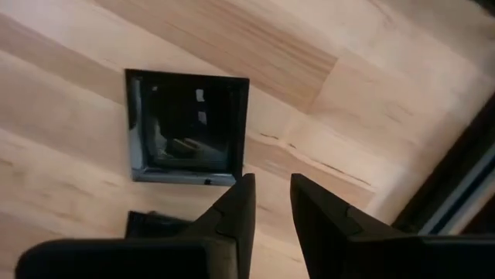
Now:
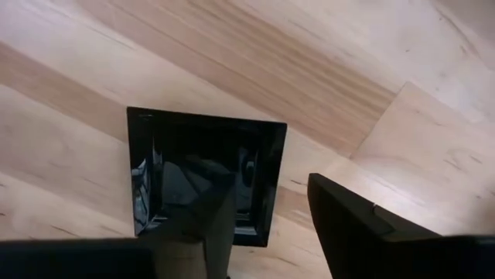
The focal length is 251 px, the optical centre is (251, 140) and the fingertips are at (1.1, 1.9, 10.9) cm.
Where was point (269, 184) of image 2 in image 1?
[238, 135]
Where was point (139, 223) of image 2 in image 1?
[136, 172]
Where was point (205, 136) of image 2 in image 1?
[186, 93]
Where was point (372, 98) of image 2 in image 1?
[318, 61]
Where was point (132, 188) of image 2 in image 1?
[129, 144]
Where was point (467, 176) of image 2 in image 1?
[401, 125]
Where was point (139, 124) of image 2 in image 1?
[134, 86]
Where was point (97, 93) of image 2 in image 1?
[98, 63]
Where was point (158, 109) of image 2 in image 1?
[149, 70]
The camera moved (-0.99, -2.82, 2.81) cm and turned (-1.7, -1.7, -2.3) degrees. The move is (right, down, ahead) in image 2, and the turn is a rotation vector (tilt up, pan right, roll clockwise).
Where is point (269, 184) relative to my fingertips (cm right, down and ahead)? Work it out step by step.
Same point in image 1: (238, 135)
Lens distortion: small
With the camera's turn undone = (238, 135) rotated by (1.7, 1.7, 2.3) degrees = (246, 127)
Parallax in y = 127 - 184 = -57 px
Pixels from centre = 127 - 140 = -13 px
Depth = (focal length * move down - pixels from centre * move ahead) / parallax = (251 * (-2.82) - (-13) * 2.81) / (-57) = (-707.82 - (-36.53)) / (-57) = -671.29 / (-57) = 11.8 cm
Right of the camera = (x - centre x) * depth / focal length = (269 - 251) * 11.8 / 251 = 0.8 cm
Down from the camera = (y - centre y) * depth / focal length = (184 - 140) * 11.8 / 251 = 2.1 cm
From the fingertips = (right, down, depth) - fingertips = (0.8, 2.1, 11.8) - (1.1, 1.9, 10.9) = (-0.3, 0.2, 0.9) cm
Is that point where the fingertips would close? maybe
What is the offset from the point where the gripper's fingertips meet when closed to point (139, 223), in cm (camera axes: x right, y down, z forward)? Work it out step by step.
Same point in image 1: (136, 172)
Lens distortion: small
With the camera's turn undone = (136, 172) rotated by (1.7, 1.7, 2.3) degrees = (144, 160)
Parallax in y = 160 - 223 = -63 px
Pixels from centre = 160 - 140 = 20 px
Depth = (focal length * move down - pixels from centre * move ahead) / parallax = (251 * (-2.82) - 20 * 2.81) / (-63) = (-707.82 - 56.2) / (-63) = -764.02 / (-63) = 12.1 cm
Right of the camera = (x - centre x) * depth / focal length = (139 - 251) * 12.1 / 251 = -5.4 cm
Down from the camera = (y - centre y) * depth / focal length = (223 - 140) * 12.1 / 251 = 4.0 cm
From the fingertips = (right, down, depth) - fingertips = (-5.4, 4.0, 12.1) - (1.1, 1.9, 10.9) = (-6.5, 2.1, 1.2) cm
Is that point where the fingertips would close? no
